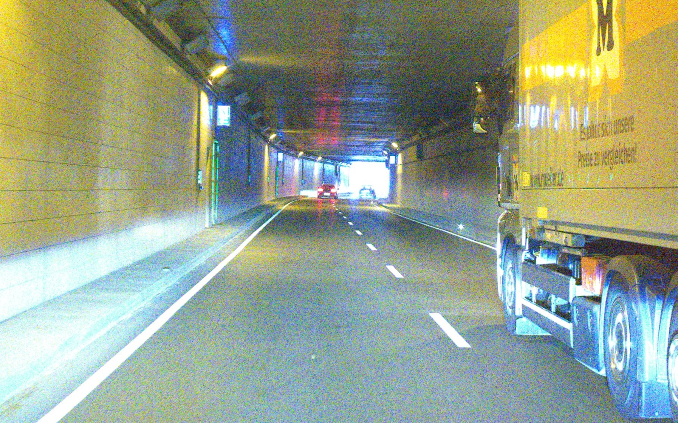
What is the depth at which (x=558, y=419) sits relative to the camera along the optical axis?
864 centimetres

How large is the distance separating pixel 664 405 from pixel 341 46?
2207 cm

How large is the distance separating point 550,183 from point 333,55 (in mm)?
21078

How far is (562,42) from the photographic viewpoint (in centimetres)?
1079

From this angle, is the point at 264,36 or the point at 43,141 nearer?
the point at 43,141

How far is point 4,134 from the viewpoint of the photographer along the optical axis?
452 inches

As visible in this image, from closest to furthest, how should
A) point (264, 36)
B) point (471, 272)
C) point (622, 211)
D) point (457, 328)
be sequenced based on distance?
point (622, 211), point (457, 328), point (471, 272), point (264, 36)

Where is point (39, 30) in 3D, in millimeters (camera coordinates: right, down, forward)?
(-2952, -1775, 12754)

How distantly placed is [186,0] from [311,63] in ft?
43.9

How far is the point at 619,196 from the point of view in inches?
343

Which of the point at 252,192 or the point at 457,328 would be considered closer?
the point at 457,328

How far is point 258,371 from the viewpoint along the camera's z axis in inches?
423

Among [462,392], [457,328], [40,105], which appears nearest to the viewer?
[462,392]

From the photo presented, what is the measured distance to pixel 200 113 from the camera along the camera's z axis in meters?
29.0

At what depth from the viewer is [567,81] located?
1067 cm

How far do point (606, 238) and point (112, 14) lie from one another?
9507mm

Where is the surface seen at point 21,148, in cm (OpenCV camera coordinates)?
(-297, -59, 1208)

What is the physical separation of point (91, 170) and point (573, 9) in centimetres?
734

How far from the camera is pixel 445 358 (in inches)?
461

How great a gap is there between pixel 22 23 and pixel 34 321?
9.31 feet

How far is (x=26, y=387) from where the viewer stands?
30.0ft

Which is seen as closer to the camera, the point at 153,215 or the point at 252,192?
the point at 153,215

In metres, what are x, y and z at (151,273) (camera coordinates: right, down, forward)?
(-2.75, 0.91, 18.99)
